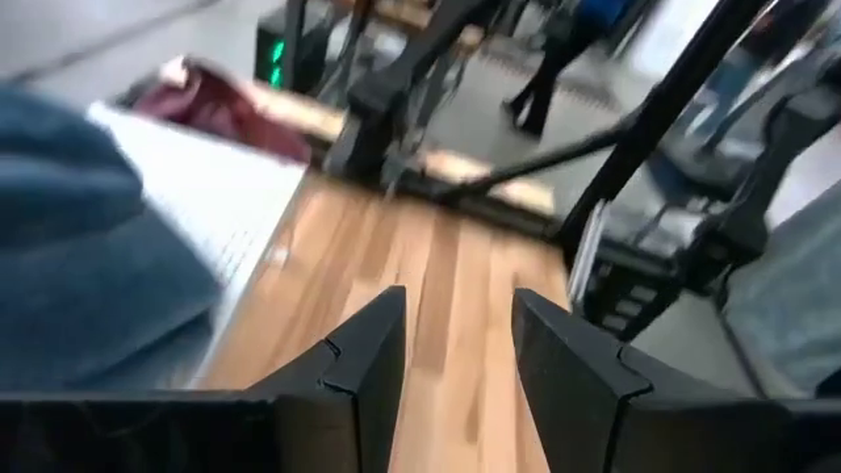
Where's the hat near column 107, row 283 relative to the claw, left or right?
left
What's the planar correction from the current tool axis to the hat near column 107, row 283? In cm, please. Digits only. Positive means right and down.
[-19.2, 5.0]
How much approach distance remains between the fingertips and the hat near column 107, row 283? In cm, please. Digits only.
12.1
